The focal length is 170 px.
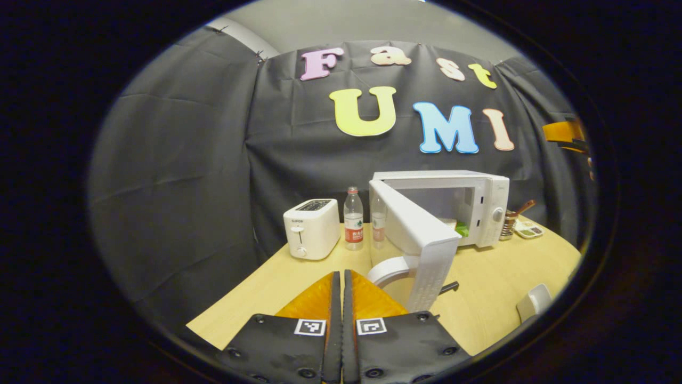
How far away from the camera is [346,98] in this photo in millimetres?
750

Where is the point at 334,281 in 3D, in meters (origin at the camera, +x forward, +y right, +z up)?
(0.122, -0.006, -0.081)

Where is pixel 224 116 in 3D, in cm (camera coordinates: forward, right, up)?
(62.3, -59.2, 45.1)

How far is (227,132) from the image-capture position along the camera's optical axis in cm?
66.2

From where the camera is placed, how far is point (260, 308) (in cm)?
27.2

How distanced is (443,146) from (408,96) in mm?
357

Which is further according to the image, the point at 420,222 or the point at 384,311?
the point at 420,222

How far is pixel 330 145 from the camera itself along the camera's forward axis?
30.64 inches

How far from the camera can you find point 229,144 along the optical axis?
681mm

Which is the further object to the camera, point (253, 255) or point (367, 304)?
point (253, 255)

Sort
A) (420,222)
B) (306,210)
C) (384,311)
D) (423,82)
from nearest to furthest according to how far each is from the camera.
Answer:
(384,311)
(420,222)
(306,210)
(423,82)

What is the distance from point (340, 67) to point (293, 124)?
1.695ft

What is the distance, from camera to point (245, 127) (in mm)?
783

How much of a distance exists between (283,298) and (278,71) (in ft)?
4.350

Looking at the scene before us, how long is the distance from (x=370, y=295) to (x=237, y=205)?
0.827 meters

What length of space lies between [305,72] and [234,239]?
45.23 inches

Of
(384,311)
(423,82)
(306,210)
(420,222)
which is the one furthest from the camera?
(423,82)

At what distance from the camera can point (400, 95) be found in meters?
0.722

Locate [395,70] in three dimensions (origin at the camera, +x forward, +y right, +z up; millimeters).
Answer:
(702, 316, 824)

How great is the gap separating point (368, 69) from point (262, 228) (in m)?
1.235

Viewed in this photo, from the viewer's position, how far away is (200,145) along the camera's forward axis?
1.713ft

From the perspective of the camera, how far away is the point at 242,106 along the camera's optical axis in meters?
0.721
